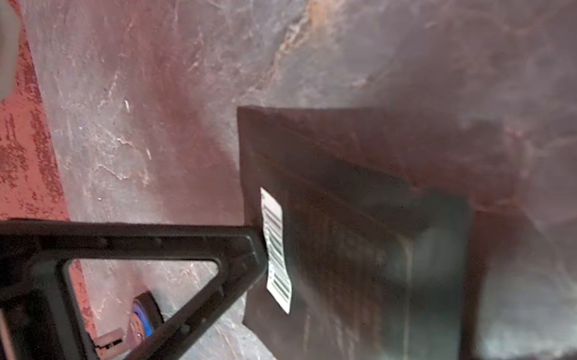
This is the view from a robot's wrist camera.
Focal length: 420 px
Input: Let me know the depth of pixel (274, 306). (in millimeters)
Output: 147 mm
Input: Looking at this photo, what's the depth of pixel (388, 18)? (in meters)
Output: 0.086 m
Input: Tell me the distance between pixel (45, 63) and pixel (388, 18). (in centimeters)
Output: 35.1 cm
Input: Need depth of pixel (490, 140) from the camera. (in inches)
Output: 2.9 in
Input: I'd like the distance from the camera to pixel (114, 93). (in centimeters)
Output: 23.5 cm
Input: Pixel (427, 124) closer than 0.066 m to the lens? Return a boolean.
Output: false
